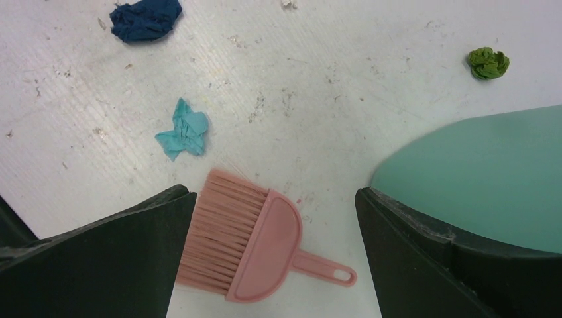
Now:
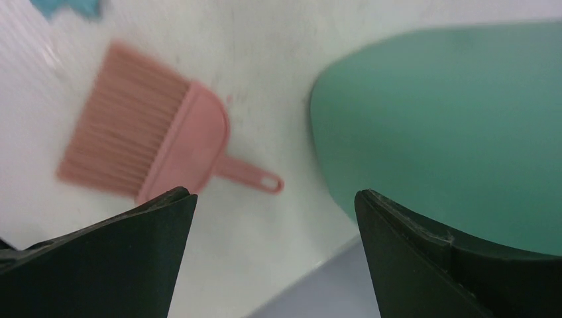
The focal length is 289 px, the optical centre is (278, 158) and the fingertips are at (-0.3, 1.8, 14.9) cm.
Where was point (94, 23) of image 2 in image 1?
[200, 157]
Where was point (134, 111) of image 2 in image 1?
[226, 219]
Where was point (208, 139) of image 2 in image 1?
[284, 237]
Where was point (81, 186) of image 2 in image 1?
[184, 286]
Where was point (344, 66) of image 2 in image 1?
[396, 162]
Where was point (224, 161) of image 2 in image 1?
[299, 256]
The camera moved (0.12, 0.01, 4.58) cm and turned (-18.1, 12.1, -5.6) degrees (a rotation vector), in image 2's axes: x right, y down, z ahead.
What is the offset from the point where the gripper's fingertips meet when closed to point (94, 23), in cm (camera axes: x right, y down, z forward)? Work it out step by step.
In image 1: (200, 157)
Lens distortion: small, but the point shifts too little to triangulate reliably
Estimated depth ≈ 20.1 cm
Right of the camera ≈ -13.0 cm
Down from the camera ≈ -9.6 cm
From the fingertips = (right, down, depth) - fingertips = (-13.0, -9.6, 20.1) - (-0.3, 1.8, 14.9) = (-12.7, -11.4, 5.2) cm
Between the fingers? no
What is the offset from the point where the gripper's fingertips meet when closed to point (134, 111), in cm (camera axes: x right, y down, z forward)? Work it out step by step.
In image 1: (226, 219)
Lens distortion: small
Without the rotation = (226, 219) rotated by (18.1, -12.1, 5.6) degrees = (159, 119)
Shift in x = 159 - 134 = 25 px
Pixels from centre = 159 - 278 = -119 px
Depth = (focal length × move right - pixels from centre × move ahead) / shift = (289 × 0.12 - (-119) × 4.58) / 25 = (34.68 - (-545.02)) / 25 = 579.7 / 25 = 23.2 cm
Right of the camera = (x - centre x) × depth / focal length = (134 - 278) × 23.2 / 289 = -11.6 cm
Down from the camera = (y - centre y) × depth / focal length = (111 - 158) × 23.2 / 289 = -3.8 cm
From the fingertips = (right, down, depth) - fingertips = (-11.6, -3.8, 23.2) - (-0.3, 1.8, 14.9) = (-11.3, -5.6, 8.3) cm
Between the fingers? no
